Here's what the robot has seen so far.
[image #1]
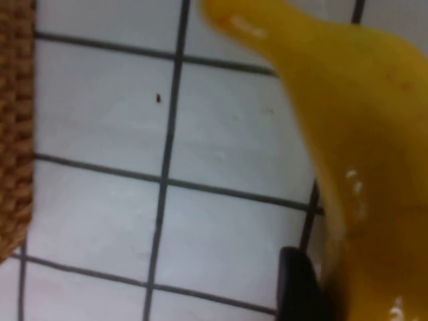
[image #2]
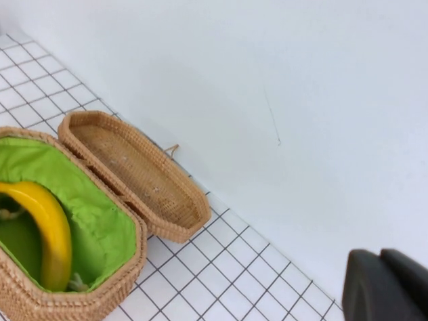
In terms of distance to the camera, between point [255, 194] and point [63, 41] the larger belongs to point [63, 41].
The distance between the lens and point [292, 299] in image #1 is 8.5cm.
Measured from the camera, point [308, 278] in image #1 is 9.4cm away.
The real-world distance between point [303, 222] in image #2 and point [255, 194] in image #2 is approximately 9.4cm.
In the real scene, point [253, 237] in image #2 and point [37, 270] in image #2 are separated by 36.7cm, point to point.
